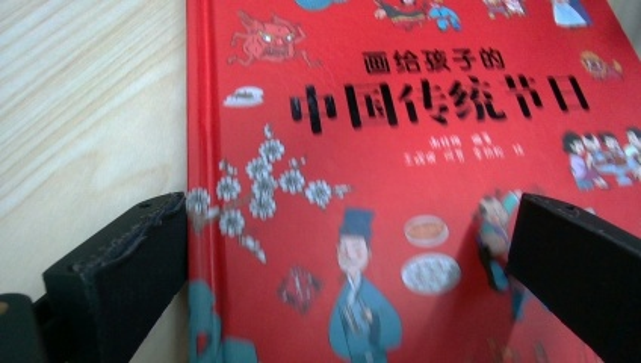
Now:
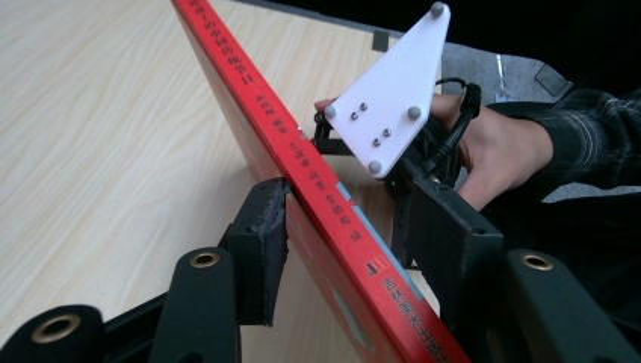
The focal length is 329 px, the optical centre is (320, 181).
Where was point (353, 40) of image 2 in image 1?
out of view
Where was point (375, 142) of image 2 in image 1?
out of view
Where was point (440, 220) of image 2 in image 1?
on the gripper
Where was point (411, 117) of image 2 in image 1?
out of view
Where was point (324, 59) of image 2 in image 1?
out of view
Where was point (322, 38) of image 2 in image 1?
out of view
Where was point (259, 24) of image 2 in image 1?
out of view
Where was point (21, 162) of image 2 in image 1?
out of view
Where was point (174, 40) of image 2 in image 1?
out of view
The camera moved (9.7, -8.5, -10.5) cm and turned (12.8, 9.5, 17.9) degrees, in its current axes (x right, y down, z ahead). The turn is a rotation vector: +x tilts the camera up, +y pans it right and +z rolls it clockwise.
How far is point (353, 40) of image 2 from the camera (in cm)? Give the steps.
In image 1: out of view, so can't triangulate
Depth: about 43.5 cm
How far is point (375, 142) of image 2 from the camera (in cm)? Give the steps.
In image 1: out of view, so can't triangulate
Depth: about 17.1 cm
